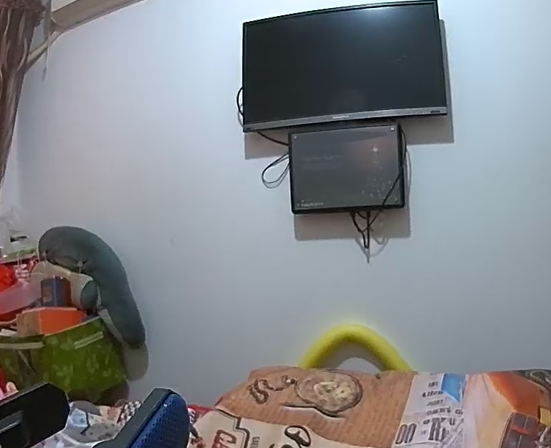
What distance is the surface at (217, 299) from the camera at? 5.7 feet
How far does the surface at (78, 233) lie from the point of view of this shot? 5.8 feet
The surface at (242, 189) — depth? 5.6 feet
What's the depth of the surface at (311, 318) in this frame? 5.3 feet
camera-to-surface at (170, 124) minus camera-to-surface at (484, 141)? 1.2 feet
